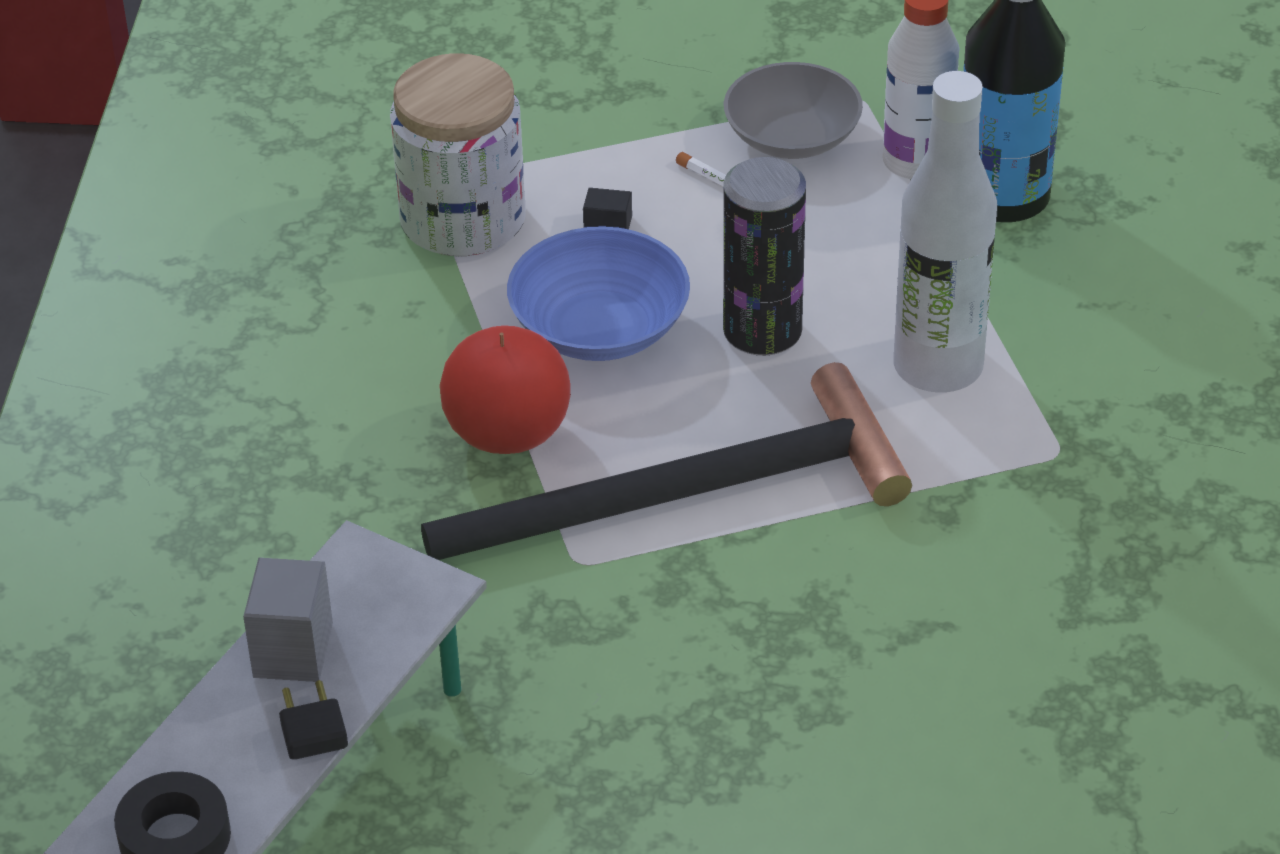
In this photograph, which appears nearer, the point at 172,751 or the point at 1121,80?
the point at 172,751

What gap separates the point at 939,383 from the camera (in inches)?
79.66

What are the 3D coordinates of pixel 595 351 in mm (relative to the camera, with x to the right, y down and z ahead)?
(-29, -49, 2013)

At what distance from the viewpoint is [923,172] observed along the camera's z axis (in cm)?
192.9

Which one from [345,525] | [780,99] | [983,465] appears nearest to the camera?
[345,525]

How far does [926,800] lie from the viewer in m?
1.79

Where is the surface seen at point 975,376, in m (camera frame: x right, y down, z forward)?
(0.221, -0.033, 2.033)

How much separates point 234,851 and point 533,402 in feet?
1.30

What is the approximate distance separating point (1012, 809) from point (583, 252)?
53.0 cm

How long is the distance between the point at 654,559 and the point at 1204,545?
1.127 ft

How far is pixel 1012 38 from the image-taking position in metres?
2.05

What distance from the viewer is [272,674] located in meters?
1.76

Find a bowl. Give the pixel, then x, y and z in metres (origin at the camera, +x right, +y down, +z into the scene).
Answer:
[599, 291], at (-0.028, -0.092, 2.099)

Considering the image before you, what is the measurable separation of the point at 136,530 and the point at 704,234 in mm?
458

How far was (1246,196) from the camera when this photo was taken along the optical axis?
216.6 centimetres

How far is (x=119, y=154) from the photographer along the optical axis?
2221 millimetres

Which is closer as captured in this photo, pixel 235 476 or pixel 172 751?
pixel 172 751

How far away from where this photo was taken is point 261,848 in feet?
5.51
